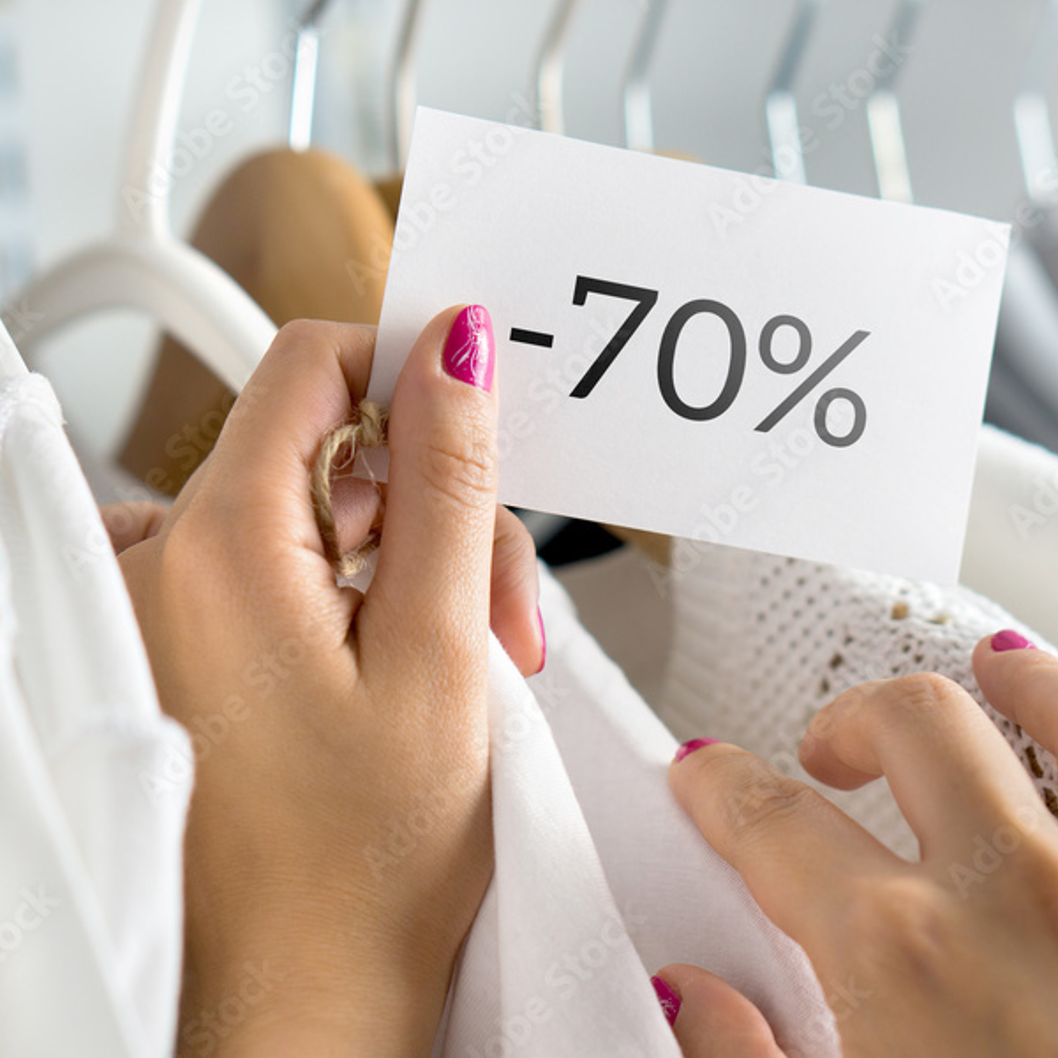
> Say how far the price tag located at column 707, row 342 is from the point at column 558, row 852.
Approximately 8.7 cm.
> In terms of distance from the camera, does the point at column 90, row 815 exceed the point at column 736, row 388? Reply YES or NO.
NO.
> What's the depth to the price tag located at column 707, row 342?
Approximately 25.4 cm.
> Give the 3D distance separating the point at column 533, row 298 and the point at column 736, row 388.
Approximately 3.8 cm.
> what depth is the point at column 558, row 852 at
Approximately 22.6 cm.
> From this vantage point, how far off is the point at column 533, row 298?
Approximately 24.9 cm.
